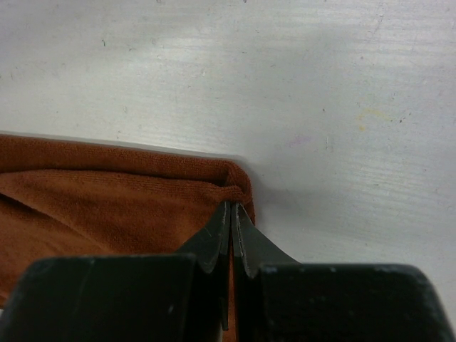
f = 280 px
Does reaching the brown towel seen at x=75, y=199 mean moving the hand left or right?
left
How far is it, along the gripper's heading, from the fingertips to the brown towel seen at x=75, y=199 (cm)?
2.2 cm
